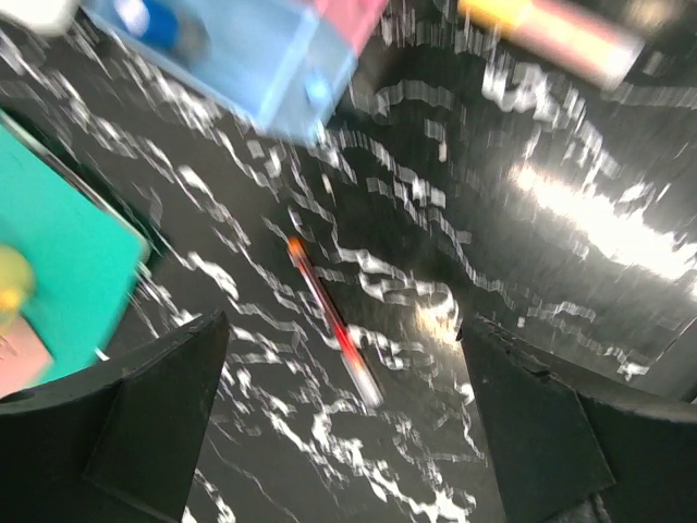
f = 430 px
* **the point at (640, 55) distance from viewpoint (millimeters):** 265
* **the point at (520, 128) range from camera (millimeters):** 288
* **3D dist the point at (679, 21) to the point at (86, 144) (millimeters):** 471
